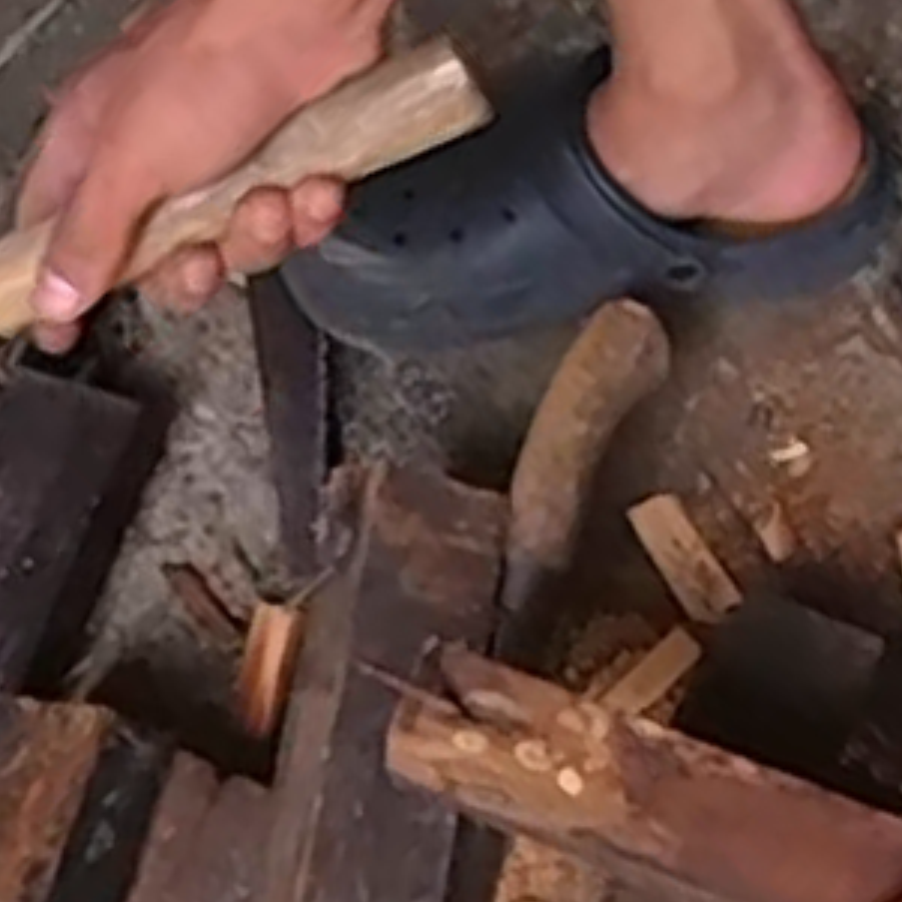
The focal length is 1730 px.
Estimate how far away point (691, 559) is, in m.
0.753
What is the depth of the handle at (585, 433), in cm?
69.9
